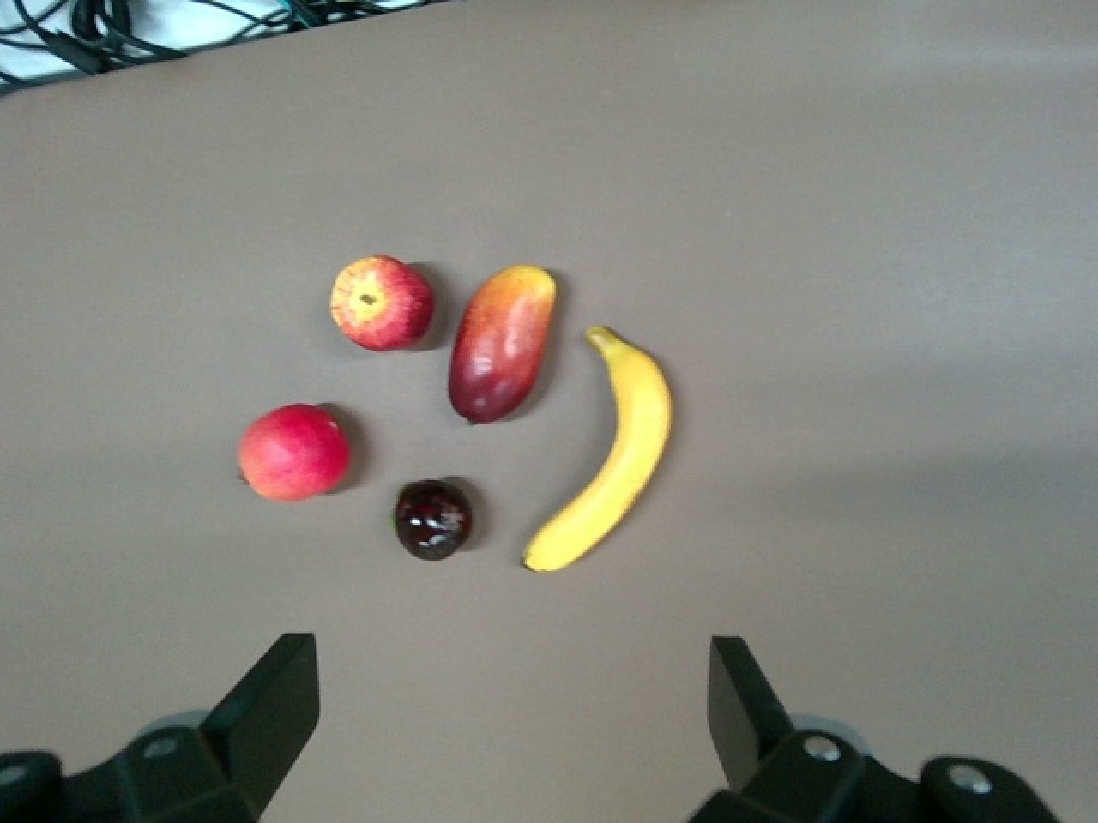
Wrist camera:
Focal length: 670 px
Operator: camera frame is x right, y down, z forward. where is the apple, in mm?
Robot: (-124, -81, 472)
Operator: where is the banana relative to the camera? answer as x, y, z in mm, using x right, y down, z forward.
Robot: (42, 26, 481)
